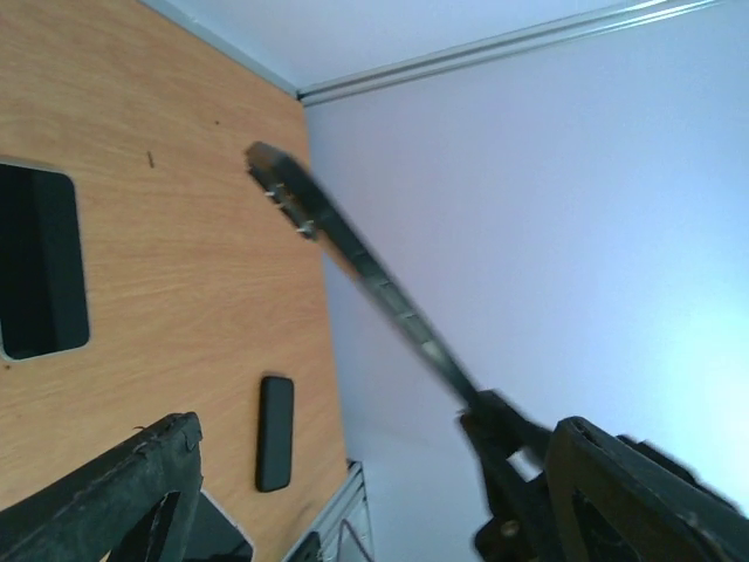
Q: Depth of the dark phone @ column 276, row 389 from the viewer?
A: ~637 mm
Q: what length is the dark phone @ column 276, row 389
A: ~150 mm
